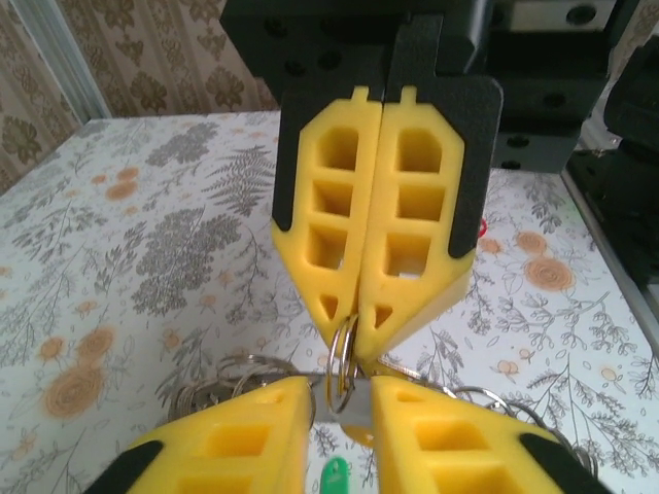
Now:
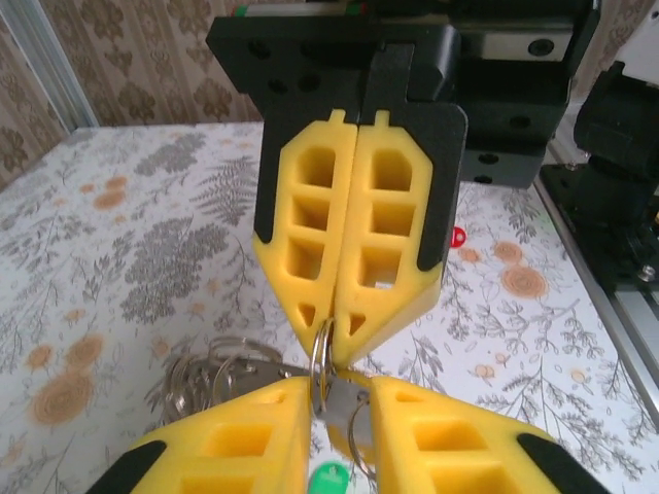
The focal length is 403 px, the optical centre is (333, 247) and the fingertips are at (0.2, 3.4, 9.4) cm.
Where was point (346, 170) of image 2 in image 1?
[370, 151]
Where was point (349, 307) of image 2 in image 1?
[374, 298]
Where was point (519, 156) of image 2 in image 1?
[552, 139]
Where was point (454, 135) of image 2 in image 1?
[488, 110]
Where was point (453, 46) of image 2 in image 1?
[485, 15]
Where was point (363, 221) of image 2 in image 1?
[389, 206]
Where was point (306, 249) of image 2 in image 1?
[327, 237]
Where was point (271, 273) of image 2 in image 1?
[290, 262]
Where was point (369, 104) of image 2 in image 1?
[394, 80]
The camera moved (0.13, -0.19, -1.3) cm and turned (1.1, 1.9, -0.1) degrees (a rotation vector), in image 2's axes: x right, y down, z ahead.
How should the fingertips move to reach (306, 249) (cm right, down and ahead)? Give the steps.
Match in image 1: (327, 237)
Lens distortion: small
Without the rotation = (327, 237) rotated by (-1.1, -1.9, 0.1) degrees = (314, 245)
Disparity in x = 314 − 306 = 8 px, too small to triangulate
Estimated depth ≈ 11.2 cm
Right of the camera = (x − centre x) × depth / focal length = (306 − 333) × 11.2 / 403 = -0.8 cm
Down from the camera = (y − centre y) × depth / focal length = (249 − 247) × 11.2 / 403 = 0.1 cm
From the fingertips = (right, down, depth) − fingertips = (-0.8, 0.1, 11.2) − (0.2, 3.4, 9.4) = (-1.0, -3.3, 1.8) cm
Would closing now pinch that exact spot? no
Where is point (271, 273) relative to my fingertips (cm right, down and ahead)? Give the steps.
Match in image 1: (290, 262)
Lens distortion: small
Without the rotation = (290, 262) rotated by (-1.1, -1.9, 0.1) degrees = (276, 270)
Disparity in x = 276 − 271 = 5 px, too small to triangulate
Estimated depth ≈ 10.9 cm
Right of the camera = (x − centre x) × depth / focal length = (271 − 333) × 10.9 / 403 = -1.7 cm
Down from the camera = (y − centre y) × depth / focal length = (273 − 247) × 10.9 / 403 = 0.7 cm
From the fingertips = (right, down, depth) − fingertips = (-1.7, 0.7, 10.9) − (0.2, 3.4, 9.4) = (-1.9, -2.7, 1.5) cm
Would closing now pinch that exact spot? no
